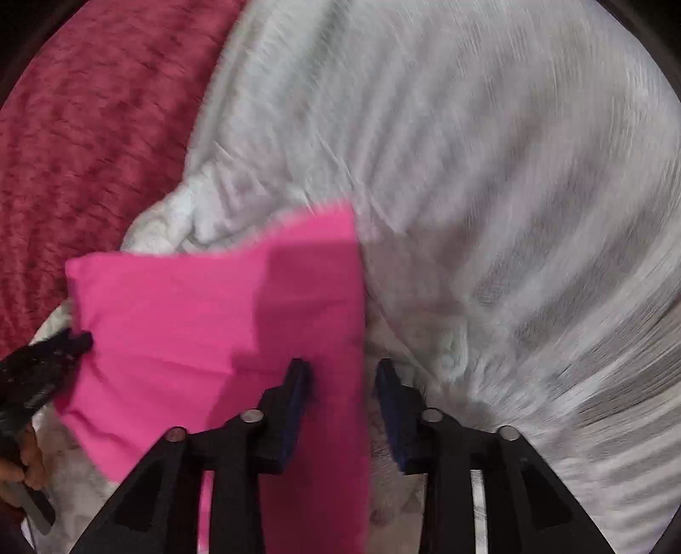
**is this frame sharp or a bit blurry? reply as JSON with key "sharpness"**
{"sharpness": "a bit blurry"}

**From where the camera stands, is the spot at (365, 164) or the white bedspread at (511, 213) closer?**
white bedspread at (511, 213)

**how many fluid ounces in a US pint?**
16 US fluid ounces

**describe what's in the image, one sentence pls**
A wrist camera view of a black gripper over a bright pink cloth on rumpled whitish-grey fabric, with a dark red textured fabric at the upper left and another gripper holding the cloth's edge at the left.

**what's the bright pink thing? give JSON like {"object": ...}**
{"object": "a piece of cloth"}

